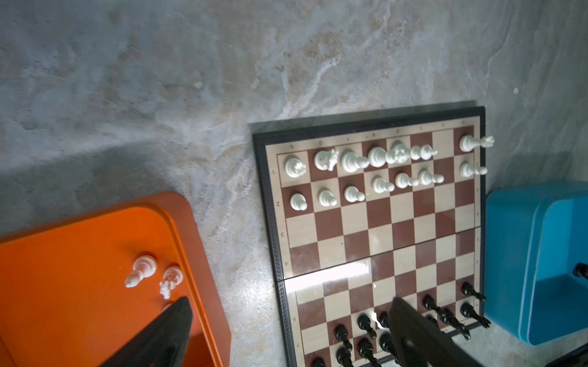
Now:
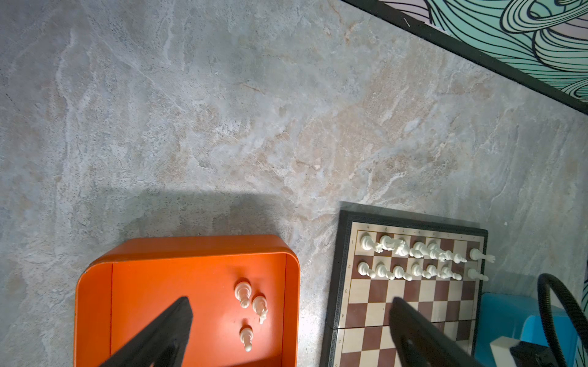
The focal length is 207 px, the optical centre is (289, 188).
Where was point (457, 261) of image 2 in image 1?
[439, 158]
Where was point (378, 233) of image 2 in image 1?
[309, 151]
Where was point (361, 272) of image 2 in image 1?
[296, 207]
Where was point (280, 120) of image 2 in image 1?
[116, 30]
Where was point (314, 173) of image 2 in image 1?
[197, 95]
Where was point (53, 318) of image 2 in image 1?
out of view
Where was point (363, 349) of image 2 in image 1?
[325, 294]
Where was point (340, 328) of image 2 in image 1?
[287, 279]
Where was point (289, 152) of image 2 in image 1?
[149, 75]
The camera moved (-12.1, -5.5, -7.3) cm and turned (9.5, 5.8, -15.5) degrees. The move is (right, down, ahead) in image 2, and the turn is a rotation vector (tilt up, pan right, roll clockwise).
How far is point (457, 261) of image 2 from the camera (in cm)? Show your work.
In image 1: (439, 158)
Lens distortion: small
Corrected for the turn = (439, 158) rotated by (-9.5, -5.8, 15.5) degrees = (408, 229)
Disparity in x = 408 - 457 = -49 px
Pixels from centre = 408 - 289 = 119 px
Depth = (focal length · move right - pixels from centre · move ahead) / disparity = (207 · (-12.1) - 119 · (-7.3)) / (-49) = (-2504.7 - (-868.7)) / (-49) = -1636 / (-49) = 33.4 cm
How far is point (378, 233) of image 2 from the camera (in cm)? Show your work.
In image 1: (309, 151)
Lens distortion: small
Corrected for the turn = (309, 151) rotated by (-9.5, -5.8, 15.5) degrees = (292, 189)
Disparity in x = 292 - 378 = -86 px
Pixels from centre = 292 - 289 = 3 px
Depth = (focal length · move right - pixels from centre · move ahead) / disparity = (207 · (-12.1) - 3 · (-7.3)) / (-86) = (-2504.7 - (-21.9)) / (-86) = -2482.8 / (-86) = 28.9 cm
